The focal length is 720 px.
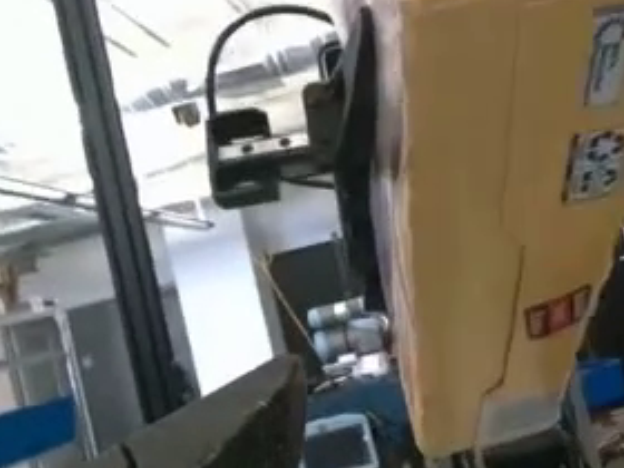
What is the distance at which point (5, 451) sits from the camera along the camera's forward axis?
13.790 feet

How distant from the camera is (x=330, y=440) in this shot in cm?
274.2

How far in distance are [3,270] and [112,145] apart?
442.7cm

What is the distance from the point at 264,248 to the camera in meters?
4.896

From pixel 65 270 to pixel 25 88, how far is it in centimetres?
127.7

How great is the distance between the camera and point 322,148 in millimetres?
383

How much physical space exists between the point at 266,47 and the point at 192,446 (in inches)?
168.04

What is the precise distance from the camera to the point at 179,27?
13.590 ft

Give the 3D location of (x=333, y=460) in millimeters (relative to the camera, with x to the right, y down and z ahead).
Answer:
(88, 854, 2728)

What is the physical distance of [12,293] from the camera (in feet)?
16.081

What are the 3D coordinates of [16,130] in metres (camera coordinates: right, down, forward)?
(-1.692, -0.603, 4.601)

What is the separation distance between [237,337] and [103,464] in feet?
15.747

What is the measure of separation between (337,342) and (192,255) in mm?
2145

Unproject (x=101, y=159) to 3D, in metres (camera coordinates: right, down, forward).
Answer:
(-0.212, -0.077, 0.800)

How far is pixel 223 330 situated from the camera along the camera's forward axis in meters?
4.838

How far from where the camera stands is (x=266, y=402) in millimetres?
89

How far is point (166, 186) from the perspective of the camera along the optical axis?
483.9 centimetres
